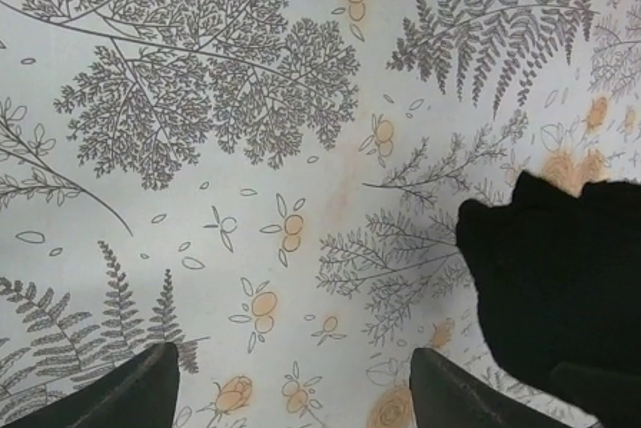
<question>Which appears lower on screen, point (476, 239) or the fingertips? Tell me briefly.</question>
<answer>The fingertips are lower in the image.</answer>
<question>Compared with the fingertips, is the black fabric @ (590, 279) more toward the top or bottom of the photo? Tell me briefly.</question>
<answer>The black fabric @ (590, 279) is nearer the top of the photo than the fingertips.</answer>
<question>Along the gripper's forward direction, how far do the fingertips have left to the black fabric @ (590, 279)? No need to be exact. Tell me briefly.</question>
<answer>The black fabric @ (590, 279): 63 mm.</answer>
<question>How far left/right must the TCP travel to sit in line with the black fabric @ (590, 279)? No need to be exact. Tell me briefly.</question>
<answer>Approximately 116 mm right.</answer>
